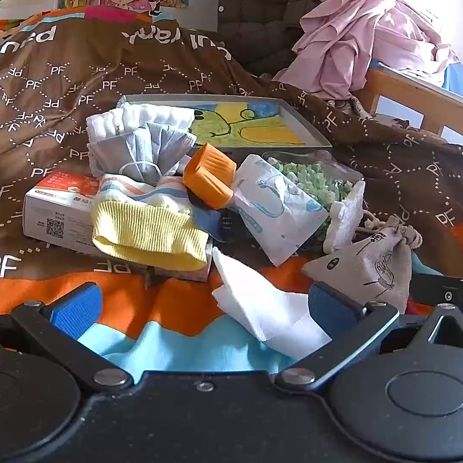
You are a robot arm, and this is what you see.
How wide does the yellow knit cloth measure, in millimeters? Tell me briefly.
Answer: The width across the yellow knit cloth works out to 50 millimeters.
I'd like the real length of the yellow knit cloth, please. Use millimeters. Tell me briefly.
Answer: Along its longest axis, the yellow knit cloth measures 96 millimeters.
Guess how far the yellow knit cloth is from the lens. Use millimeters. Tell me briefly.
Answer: The yellow knit cloth sits 259 millimeters from the camera.
